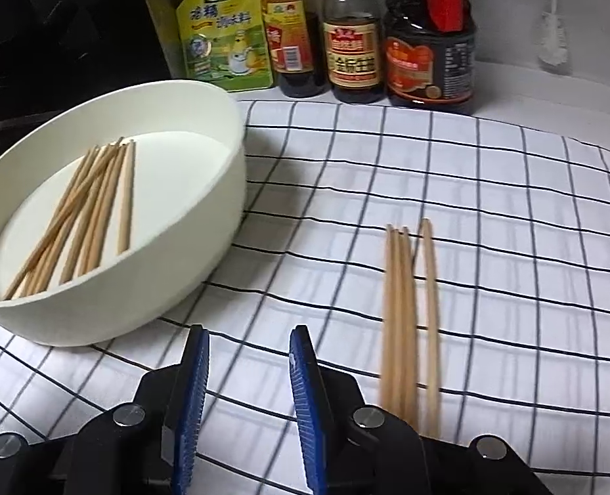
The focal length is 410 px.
Estimate how far the surface at x=88, y=83 lies from the surface at x=119, y=297 in the physical scene. [inches] Digits only.
19.1
dist the surface at x=466, y=106 to the surface at x=314, y=15? [inches] Digits only.
7.8
how far is the surface at x=309, y=86 from the surface at x=385, y=184 in real life
[inches] Digits only.
7.7
Given the surface at x=119, y=297 and the surface at x=314, y=15, return the one closer to the camera.
surface at x=119, y=297
Tell me which of the surface at x=385, y=184 and the surface at x=309, y=86 is more distant from the lens.
surface at x=309, y=86
I need to know which of the surface at x=466, y=106 and the surface at x=432, y=368 is farther from the camera.
surface at x=466, y=106
In this picture, how far from the camera is the surface at x=88, y=83? [inches] Digits only.
21.0
